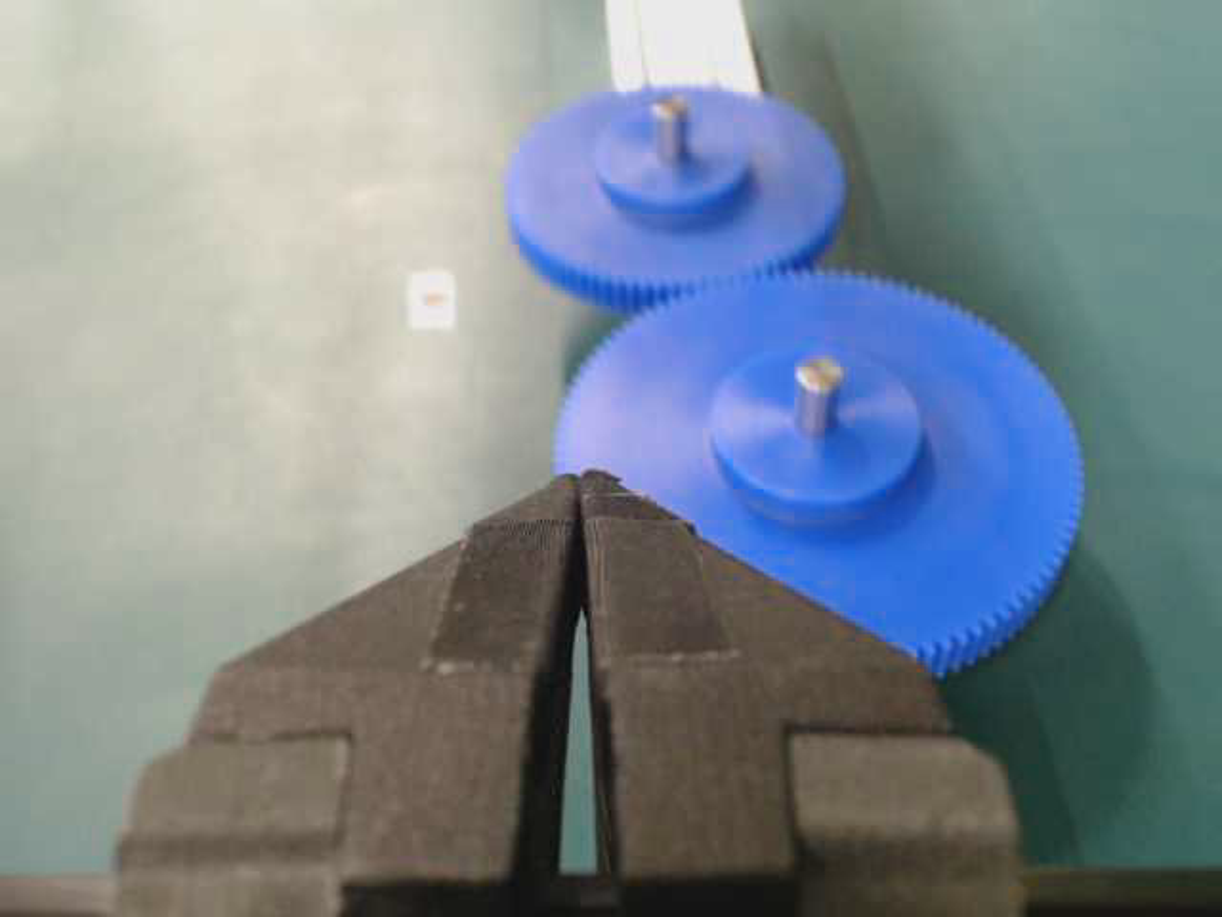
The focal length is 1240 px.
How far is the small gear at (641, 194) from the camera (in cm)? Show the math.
Real size ≈ 12.2 cm
Opposite edges: (513, 228), (831, 146)
Apparent size = √((831 − 513)² + (228 − 146)²) = 328 px
Depth = focal length × real size / apparent size = 1240 × 12.2 / 328 = 46.1 cm
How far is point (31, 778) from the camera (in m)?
0.37
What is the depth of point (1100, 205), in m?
0.51
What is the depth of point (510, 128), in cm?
57.1
